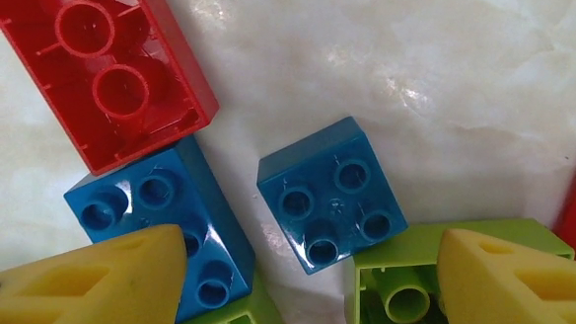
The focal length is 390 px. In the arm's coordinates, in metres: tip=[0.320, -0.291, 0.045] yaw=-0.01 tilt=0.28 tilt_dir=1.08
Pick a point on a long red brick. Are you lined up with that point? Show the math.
Long red brick: at (94, 13)
Where the gripper would land: (307, 226)
Offset right in the image: about -0.051 m
Offset up in the image: about 0.055 m
Image right, in the arm's axes = (cos(yaw), sin(yaw)) = (cos(-0.01), sin(-0.01)) = (1.000, -0.010)
Image up, in the arm's axes = (-sin(yaw), cos(yaw)) = (0.010, 1.000)
Move = offset right * image right + offset up * image up = -0.051 * (1.000, -0.010) + 0.055 * (0.010, 1.000) = (-0.050, 0.056) m
New position = tip + move = (0.320, -0.291) + (-0.050, 0.056) = (0.270, -0.235) m
Distance to move = sqrt((-0.050)^2 + 0.056^2) = 0.075 m
Lined up (within 0.02 m)? 0.075 >= 0.02, so no
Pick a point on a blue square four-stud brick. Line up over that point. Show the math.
Blue square four-stud brick: at (330, 196)
Where the gripper would land: (307, 226)
Offset right in the image: about 0.007 m
Offset up in the image: about 0.008 m
Image right, in the arm's axes = (cos(yaw), sin(yaw)) = (cos(-0.01), sin(-0.01)) = (1.000, -0.010)
Image up, in the arm's axes = (-sin(yaw), cos(yaw)) = (0.010, 1.000)
Move = offset right * image right + offset up * image up = 0.007 * (1.000, -0.010) + 0.008 * (0.010, 1.000) = (0.007, 0.008) m
New position = tip + move = (0.320, -0.291) + (0.007, 0.008) = (0.327, -0.283) m
Distance to move = sqrt(0.007^2 + 0.008^2) = 0.011 m
Lined up before the move (within 0.02 m)? 0.011 < 0.02, so yes
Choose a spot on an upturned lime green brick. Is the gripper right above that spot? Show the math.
Upturned lime green brick: at (404, 280)
Where the gripper would land: (307, 226)
Offset right in the image: about 0.028 m
Offset up in the image: about -0.019 m
Image right, in the arm's axes = (cos(yaw), sin(yaw)) = (cos(-0.01), sin(-0.01)) = (1.000, -0.010)
Image up, in the arm's axes = (-sin(yaw), cos(yaw)) = (0.010, 1.000)
Move = offset right * image right + offset up * image up = 0.028 * (1.000, -0.010) + (-0.019) * (0.010, 1.000) = (0.028, -0.019) m
New position = tip + move = (0.320, -0.291) + (0.028, -0.019) = (0.348, -0.310) m
Distance to move = sqrt(0.028^2 + (-0.019)^2) = 0.034 m
Lined up (within 0.02 m)? 0.034 >= 0.02, so no
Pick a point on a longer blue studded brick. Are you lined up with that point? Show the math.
Longer blue studded brick: at (163, 210)
Where the gripper would land: (307, 226)
Offset right in the image: about -0.038 m
Offset up in the image: about 0.005 m
Image right, in the arm's axes = (cos(yaw), sin(yaw)) = (cos(-0.01), sin(-0.01)) = (1.000, -0.010)
Image up, in the arm's axes = (-sin(yaw), cos(yaw)) = (0.010, 1.000)
Move = offset right * image right + offset up * image up = -0.038 * (1.000, -0.010) + 0.005 * (0.010, 1.000) = (-0.038, 0.005) m
New position = tip + move = (0.320, -0.291) + (-0.038, 0.005) = (0.282, -0.286) m
Distance to move = sqrt((-0.038)^2 + 0.005^2) = 0.038 m
Lined up (within 0.02 m)? 0.038 >= 0.02, so no
